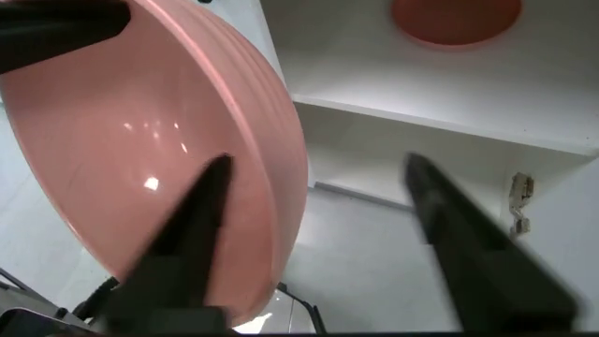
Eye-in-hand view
I need the actual distance from the point at (48, 286) to the point at (326, 157), not the on-screen one. [metres]
roughly 0.82 metres
Given the point at (523, 151) and the point at (575, 22), return the one farther from the camera.
the point at (523, 151)
Please determine how far apart the point at (388, 281) and the point at (528, 87) are. [metres]
roughly 0.47 metres
Give me the range from the camera to the point at (528, 87). [metres]
roughly 0.36 metres
the depth at the point at (48, 286) (metres)?
roughly 0.83 metres
how far apart the point at (575, 22) and the point at (560, 129)
[metres]
roughly 0.16 metres
